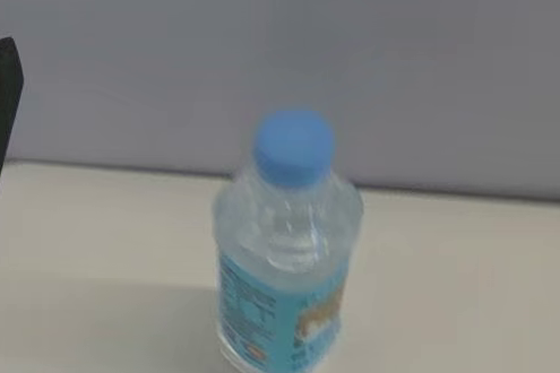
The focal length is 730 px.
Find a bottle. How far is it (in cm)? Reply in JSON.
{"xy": [287, 206], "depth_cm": 30.8}
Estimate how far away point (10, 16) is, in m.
0.434
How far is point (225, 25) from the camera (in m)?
0.422
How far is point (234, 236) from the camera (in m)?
0.326
